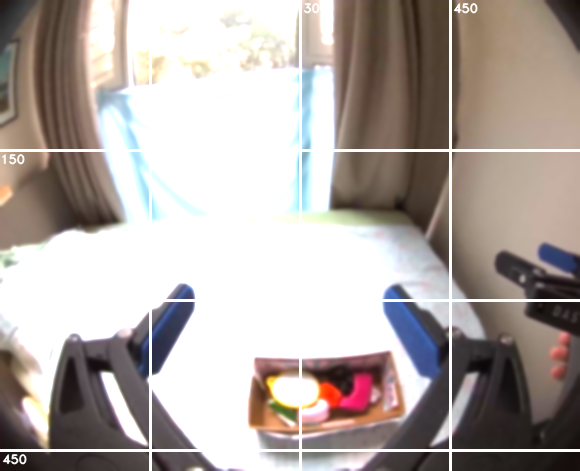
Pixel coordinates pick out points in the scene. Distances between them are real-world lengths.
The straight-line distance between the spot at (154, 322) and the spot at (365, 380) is 49.6 centimetres.
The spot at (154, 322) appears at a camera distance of 7.5 centimetres.
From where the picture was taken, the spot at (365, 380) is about 38.8 centimetres away.
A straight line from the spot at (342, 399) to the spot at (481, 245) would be 76.6 centimetres long.
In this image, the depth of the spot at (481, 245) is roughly 64.5 centimetres.
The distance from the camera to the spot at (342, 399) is 36.2 centimetres.
